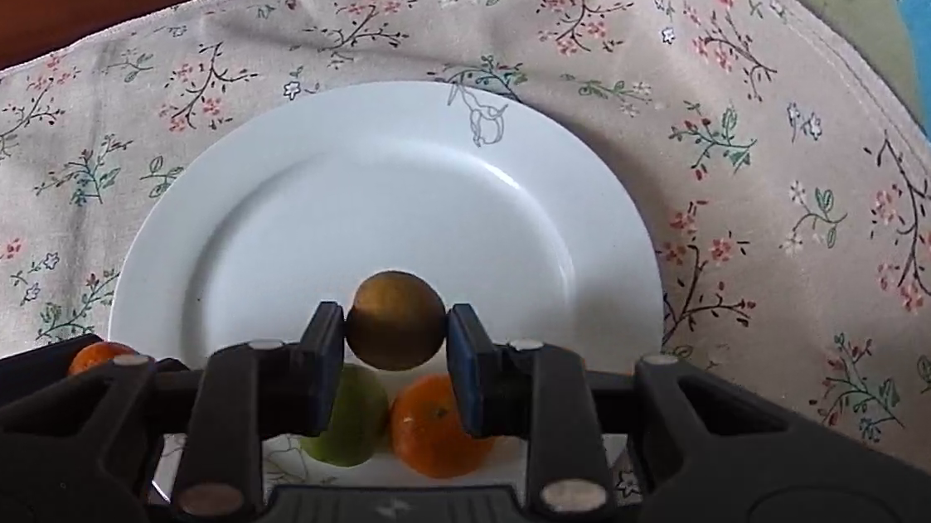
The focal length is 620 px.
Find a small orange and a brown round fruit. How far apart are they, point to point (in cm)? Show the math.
Small orange: at (438, 424), depth ≈ 16.8 cm
Brown round fruit: at (398, 318), depth ≈ 13.6 cm
Gap in the image plane ≈ 4.2 cm
Depth gap = 16.8 - 13.6 = 3.2 cm
Straight-line distance = √(gap in the image plane² + depth gap²) = √(4.2² + 3.2²) = 5.3 cm
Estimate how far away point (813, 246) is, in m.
0.195
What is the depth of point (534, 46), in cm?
30.3
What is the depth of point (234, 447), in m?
0.068
